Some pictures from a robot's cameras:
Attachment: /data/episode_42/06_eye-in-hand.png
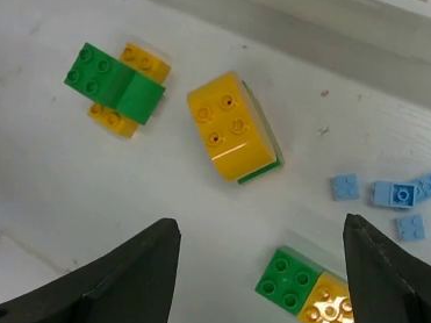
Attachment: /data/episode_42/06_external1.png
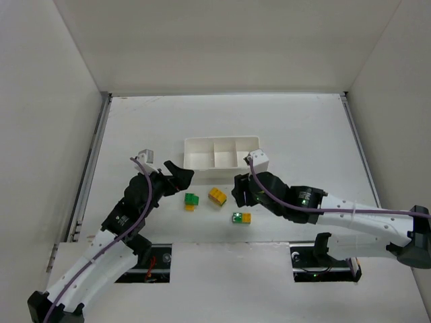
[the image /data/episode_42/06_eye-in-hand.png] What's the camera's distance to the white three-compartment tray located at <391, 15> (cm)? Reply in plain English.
That's 23.5 cm.

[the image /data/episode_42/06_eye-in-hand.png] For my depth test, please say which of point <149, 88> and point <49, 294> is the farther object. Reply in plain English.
It's point <149, 88>.

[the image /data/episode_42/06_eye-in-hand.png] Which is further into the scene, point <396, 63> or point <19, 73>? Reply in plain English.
It's point <19, 73>.

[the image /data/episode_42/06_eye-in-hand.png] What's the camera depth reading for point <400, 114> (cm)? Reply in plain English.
29.8 cm.

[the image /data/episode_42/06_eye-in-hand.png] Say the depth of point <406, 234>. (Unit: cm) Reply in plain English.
Approximately 28.1 cm.

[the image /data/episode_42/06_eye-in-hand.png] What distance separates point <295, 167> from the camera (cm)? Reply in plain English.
Roughly 31.9 cm.

